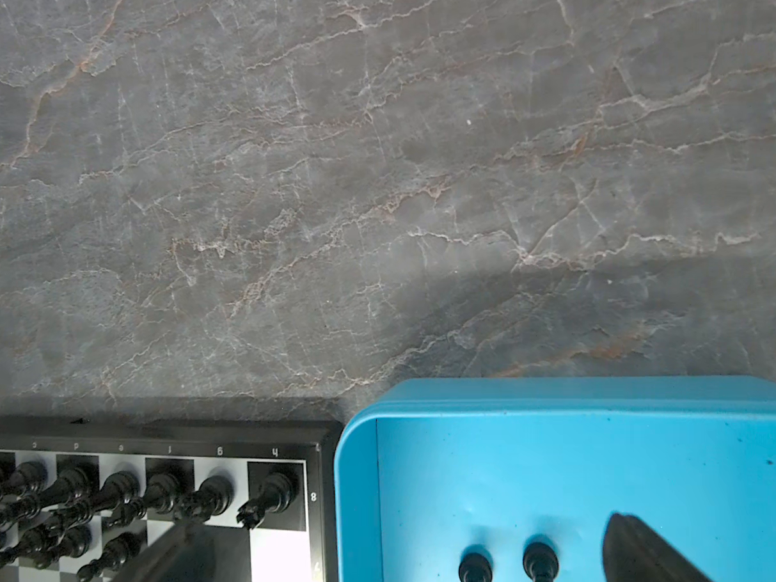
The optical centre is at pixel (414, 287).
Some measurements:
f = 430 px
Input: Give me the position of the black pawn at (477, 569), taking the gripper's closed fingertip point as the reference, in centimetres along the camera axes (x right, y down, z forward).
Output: [3.4, 6.8, 10.2]
